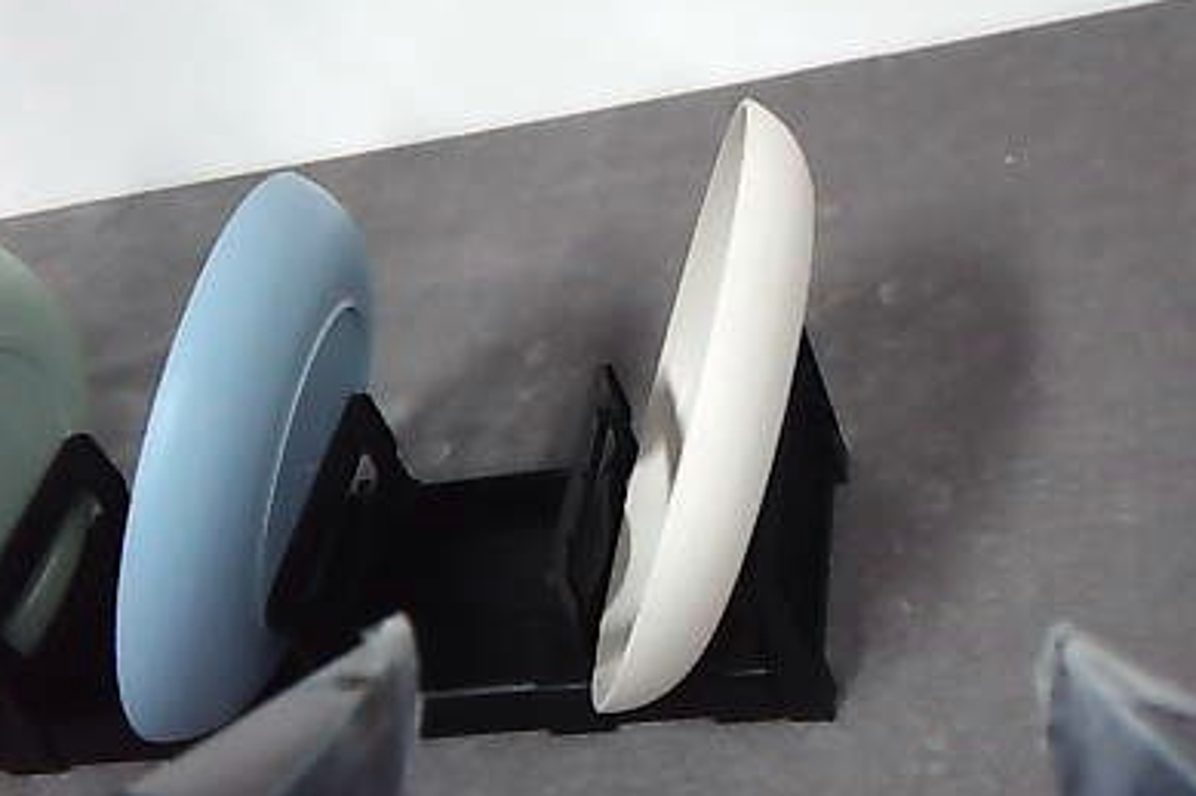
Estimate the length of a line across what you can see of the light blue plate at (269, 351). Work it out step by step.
Real size ≈ 18.2 cm
Edges: (150, 735), (326, 194)
Size in pixels = √((326 − 150)² + (735 − 194)²) = 569 px
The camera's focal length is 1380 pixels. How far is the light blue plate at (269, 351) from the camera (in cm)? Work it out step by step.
Distance = focal length × real size / size in pixels = 1380 × 18.2 / 569 = 44.1 cm
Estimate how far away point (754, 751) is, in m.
0.46
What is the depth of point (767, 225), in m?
0.38
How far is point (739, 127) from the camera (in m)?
0.42
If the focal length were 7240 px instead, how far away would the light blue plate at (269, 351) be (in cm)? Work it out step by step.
Distance = focal length × real size / size in pixels = 7240 × 18.2 / 569 = 231.6 cm
